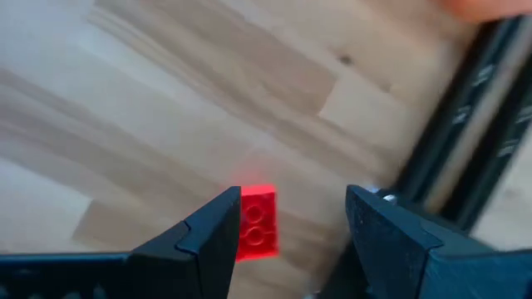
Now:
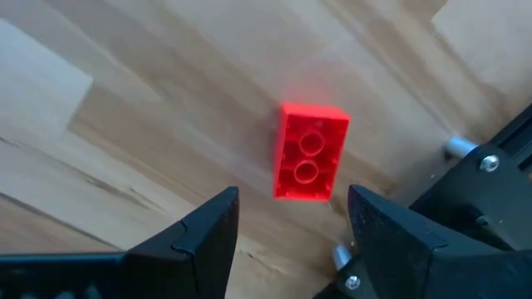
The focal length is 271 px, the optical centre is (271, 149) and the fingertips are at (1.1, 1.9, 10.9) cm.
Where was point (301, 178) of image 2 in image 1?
[253, 241]
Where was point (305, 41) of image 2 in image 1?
[237, 144]
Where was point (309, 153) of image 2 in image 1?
[253, 221]
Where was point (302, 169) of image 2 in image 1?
[252, 234]
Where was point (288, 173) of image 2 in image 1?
[241, 240]
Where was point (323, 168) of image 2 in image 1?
[268, 230]
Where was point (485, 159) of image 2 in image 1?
[385, 198]
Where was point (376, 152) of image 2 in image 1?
[310, 210]
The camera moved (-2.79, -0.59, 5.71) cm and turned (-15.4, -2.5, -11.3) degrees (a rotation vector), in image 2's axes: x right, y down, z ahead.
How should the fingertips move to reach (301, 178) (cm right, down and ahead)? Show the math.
In image 1: (253, 241)
Lens distortion: small
Without the rotation = (253, 241) rotated by (15.4, 2.5, 11.3) degrees = (256, 161)
Shift in x = 256 − 301 = -45 px
Pixels from centre = 256 − 271 = -15 px
Depth = (focal length × move right − pixels from centre × move ahead) / shift = (271 × (-2.79) − (-15) × 5.71) / (-45) = (-756.09 − (-85.65)) / (-45) = -670.44 / (-45) = 14.9 cm
Right of the camera = (x − centre x) × depth / focal length = (301 − 271) × 14.9 / 271 = 1.6 cm
Down from the camera = (y − centre y) × depth / focal length = (178 − 149) × 14.9 / 271 = 1.6 cm
From the fingertips = (right, down, depth) − fingertips = (1.6, 1.6, 14.9) − (1.1, 1.9, 10.9) = (0.5, -0.3, 4.0) cm
Between the fingers? no
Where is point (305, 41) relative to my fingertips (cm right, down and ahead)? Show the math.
In image 1: (237, 144)
Lens distortion: small
Without the rotation = (237, 144) rotated by (15.4, 2.5, 11.3) degrees = (257, 64)
Shift in x = 257 − 305 = -48 px
Pixels from centre = 257 − 271 = -14 px
Depth = (focal length × move right − pixels from centre × move ahead) / shift = (271 × (-2.79) − (-14) × 5.71) / (-48) = (-756.09 − (-79.94)) / (-48) = -676.15 / (-48) = 14.1 cm
Right of the camera = (x − centre x) × depth / focal length = (305 − 271) × 14.1 / 271 = 1.8 cm
Down from the camera = (y − centre y) × depth / focal length = (41 − 149) × 14.1 / 271 = -5.6 cm
From the fingertips = (right, down, depth) − fingertips = (1.8, -5.6, 14.1) − (1.1, 1.9, 10.9) = (0.7, -7.5, 3.2) cm
Between the fingers? no
